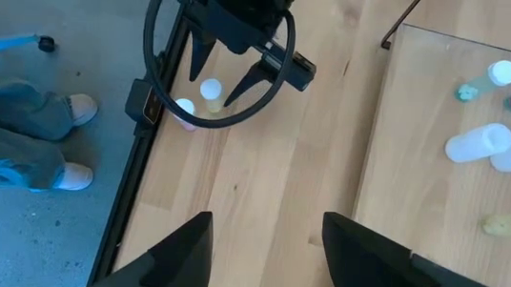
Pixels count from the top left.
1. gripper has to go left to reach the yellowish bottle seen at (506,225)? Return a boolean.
false
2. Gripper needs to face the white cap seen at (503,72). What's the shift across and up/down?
278 mm right, then 37 mm up
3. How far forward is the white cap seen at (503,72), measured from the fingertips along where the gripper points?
254 mm
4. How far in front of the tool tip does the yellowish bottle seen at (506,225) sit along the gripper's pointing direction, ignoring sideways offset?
198 mm
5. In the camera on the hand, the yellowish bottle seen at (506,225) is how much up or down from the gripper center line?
120 mm down
